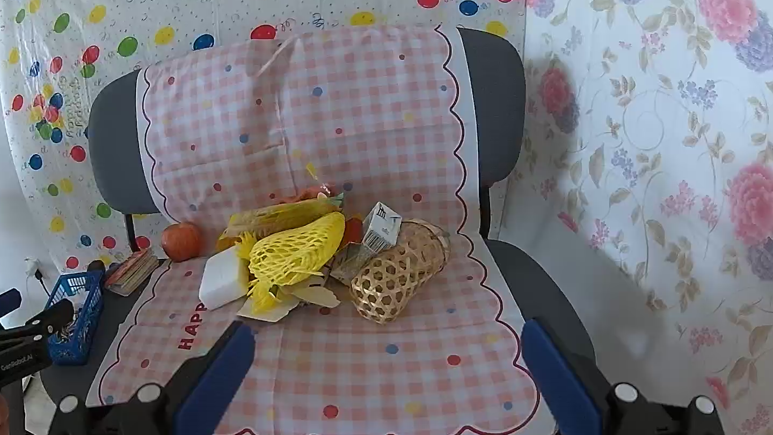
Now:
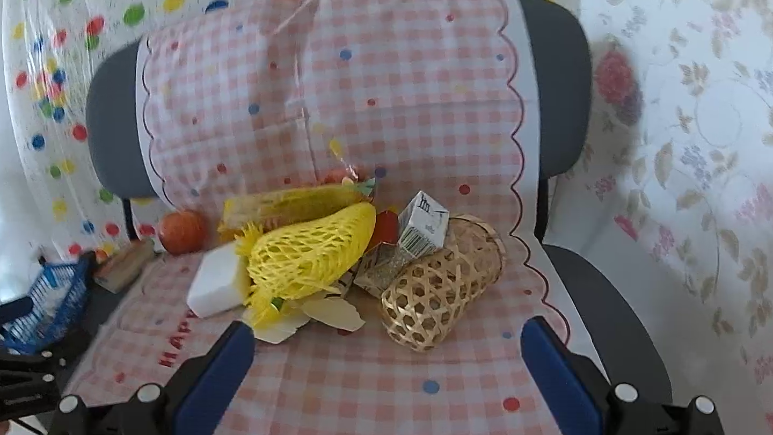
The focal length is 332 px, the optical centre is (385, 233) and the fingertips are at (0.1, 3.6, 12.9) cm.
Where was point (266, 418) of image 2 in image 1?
[270, 378]
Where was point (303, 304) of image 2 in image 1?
[293, 291]
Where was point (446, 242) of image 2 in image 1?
[399, 240]
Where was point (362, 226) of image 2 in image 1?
[334, 231]
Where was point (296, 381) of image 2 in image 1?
[290, 349]
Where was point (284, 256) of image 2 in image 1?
[278, 255]
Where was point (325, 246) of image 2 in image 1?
[309, 246]
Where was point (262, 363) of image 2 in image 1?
[263, 339]
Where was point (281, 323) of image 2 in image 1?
[276, 307]
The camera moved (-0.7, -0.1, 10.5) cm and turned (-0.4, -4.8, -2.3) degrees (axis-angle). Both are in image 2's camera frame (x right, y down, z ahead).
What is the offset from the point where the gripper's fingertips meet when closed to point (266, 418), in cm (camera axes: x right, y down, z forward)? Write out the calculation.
In image 1: (270, 378)
Lens distortion: too large to triangulate
Depth ≈ 23.0 cm
Right of the camera ≈ -9.8 cm
Down from the camera ≈ 15.2 cm
Offset = (right, down, depth) - fingertips = (-9.8, 15.2, 23.0) - (0.1, 3.6, 12.9) = (-9.9, 11.6, 10.1) cm
Between the fingers? no
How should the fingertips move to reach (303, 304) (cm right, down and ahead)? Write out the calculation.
In image 1: (293, 291)
Lens distortion: small
Corrected for the turn = (293, 291) rotated by (0.4, 4.8, 2.3) degrees = (320, 284)
Parallax in y = 284 - 304 = -20 px
Pixels from centre = 284 - 233 = 51 px
Depth = (focal length × move down - pixels from centre × move ahead) / parallax = (332 × (-0.1) - 51 × 10.5) / (-20) = (-33.2 - 535.5) / (-20) = -568.7 / (-20) = 28.4 cm
Right of the camera ≈ -7.3 cm
Down from the camera ≈ 6.3 cm
Offset = (right, down, depth) - fingertips = (-7.3, 6.3, 28.4) - (0.1, 3.6, 12.9) = (-7.4, 2.7, 15.5) cm
Between the fingers? no
